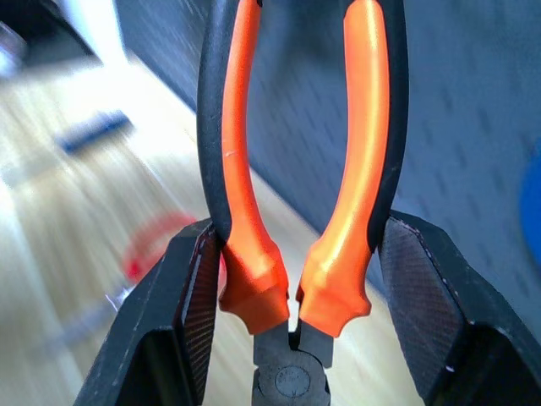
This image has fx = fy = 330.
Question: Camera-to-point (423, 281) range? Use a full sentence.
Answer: From where the picture was taken, point (423, 281) is about 7.1 cm away.

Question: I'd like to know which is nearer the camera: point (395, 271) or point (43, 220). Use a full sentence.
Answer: Between point (43, 220) and point (395, 271), the nearer to the camera turns out to be point (395, 271).

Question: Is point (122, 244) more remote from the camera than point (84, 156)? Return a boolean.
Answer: False

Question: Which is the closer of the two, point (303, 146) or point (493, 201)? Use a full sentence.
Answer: Looking at point (303, 146) and point (493, 201), what sits nearer the lens is point (493, 201).

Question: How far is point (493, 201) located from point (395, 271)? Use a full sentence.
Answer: The segment joining point (493, 201) and point (395, 271) has a length of 16.7 cm.

